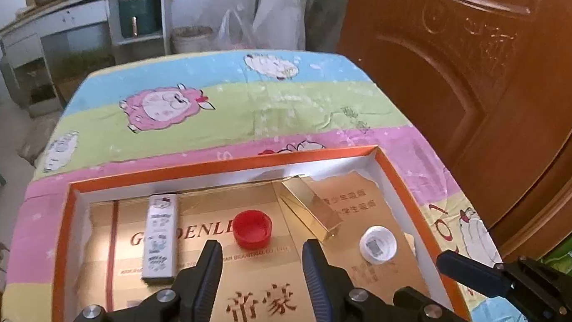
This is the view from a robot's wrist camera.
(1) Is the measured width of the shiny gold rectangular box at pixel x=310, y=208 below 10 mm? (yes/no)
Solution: no
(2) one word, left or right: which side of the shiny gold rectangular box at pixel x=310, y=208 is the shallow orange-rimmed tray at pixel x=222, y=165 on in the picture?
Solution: left
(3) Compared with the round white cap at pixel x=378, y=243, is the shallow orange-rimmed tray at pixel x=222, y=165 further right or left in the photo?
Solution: left
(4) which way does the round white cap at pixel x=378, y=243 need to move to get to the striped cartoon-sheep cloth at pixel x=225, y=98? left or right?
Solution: left
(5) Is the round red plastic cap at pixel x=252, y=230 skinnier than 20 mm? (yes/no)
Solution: no
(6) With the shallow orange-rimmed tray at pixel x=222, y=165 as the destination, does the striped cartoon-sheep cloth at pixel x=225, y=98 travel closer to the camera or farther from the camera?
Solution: closer
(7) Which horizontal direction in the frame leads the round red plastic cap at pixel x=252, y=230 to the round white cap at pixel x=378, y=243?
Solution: right
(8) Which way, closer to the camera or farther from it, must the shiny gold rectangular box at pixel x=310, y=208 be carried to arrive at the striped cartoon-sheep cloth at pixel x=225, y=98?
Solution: farther
